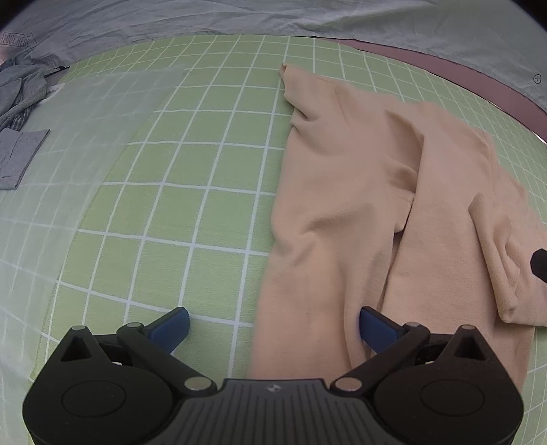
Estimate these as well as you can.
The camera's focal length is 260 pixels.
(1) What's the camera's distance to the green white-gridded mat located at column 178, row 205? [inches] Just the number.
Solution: 7.0
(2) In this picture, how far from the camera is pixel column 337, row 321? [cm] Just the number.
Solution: 14.1
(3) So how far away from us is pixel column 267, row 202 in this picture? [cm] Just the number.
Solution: 18.1
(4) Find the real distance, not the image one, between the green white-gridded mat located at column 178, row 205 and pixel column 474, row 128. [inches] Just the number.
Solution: 15.2
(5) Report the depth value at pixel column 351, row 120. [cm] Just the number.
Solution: 20.2
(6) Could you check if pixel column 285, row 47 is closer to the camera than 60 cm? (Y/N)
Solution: Y
